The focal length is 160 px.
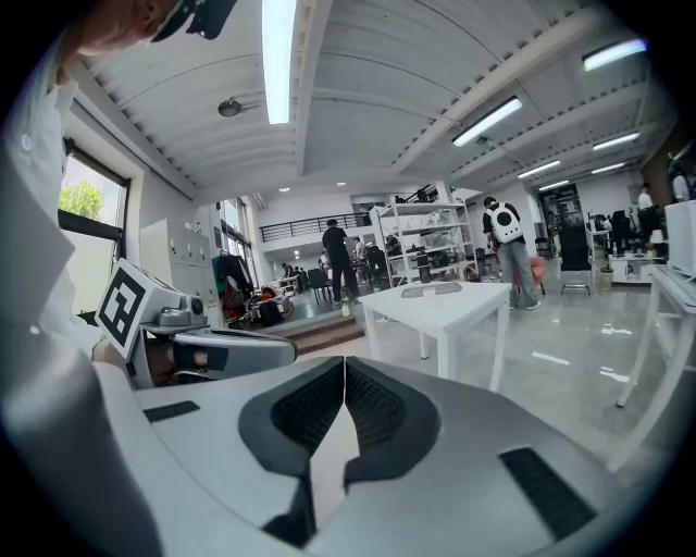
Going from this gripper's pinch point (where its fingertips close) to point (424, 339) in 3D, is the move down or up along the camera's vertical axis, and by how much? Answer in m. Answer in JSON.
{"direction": "down", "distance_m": 0.554}

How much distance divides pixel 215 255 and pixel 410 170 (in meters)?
4.59

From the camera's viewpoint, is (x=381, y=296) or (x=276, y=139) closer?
(x=381, y=296)

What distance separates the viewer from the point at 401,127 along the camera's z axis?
75.72 inches

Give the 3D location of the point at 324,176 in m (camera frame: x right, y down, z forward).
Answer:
(-0.416, -1.820, 2.713)

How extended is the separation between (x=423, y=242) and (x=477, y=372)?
8.374ft

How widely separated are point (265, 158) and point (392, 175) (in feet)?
8.06

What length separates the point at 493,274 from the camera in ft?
11.96

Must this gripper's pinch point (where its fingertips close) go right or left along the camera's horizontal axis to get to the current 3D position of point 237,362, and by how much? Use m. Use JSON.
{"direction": "left", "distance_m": 0.084}

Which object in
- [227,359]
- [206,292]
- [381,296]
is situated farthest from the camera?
[206,292]

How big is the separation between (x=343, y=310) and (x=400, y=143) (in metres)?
3.11

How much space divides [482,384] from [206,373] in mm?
1598

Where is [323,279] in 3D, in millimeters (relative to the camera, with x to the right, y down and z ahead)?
(-505, 49, 3432)

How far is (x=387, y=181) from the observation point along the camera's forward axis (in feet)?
10.39

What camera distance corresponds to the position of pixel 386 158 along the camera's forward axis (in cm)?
276.3

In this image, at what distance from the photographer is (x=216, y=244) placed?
2.96 metres

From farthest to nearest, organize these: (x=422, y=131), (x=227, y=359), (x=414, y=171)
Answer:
(x=414, y=171)
(x=422, y=131)
(x=227, y=359)

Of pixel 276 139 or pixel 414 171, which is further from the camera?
pixel 414 171

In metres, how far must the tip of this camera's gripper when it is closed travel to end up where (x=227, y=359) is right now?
0.09

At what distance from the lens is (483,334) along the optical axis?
1.53 meters

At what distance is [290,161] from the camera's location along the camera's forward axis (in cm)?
233.5

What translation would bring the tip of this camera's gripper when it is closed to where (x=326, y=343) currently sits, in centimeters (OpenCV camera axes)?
(-27.8, 86.2, 205.3)

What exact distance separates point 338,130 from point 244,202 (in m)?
6.37

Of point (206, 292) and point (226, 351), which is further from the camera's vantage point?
point (206, 292)

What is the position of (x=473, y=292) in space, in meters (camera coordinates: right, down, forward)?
(0.664, 0.081, 0.742)

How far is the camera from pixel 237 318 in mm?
2646

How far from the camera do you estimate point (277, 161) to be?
225.0 cm
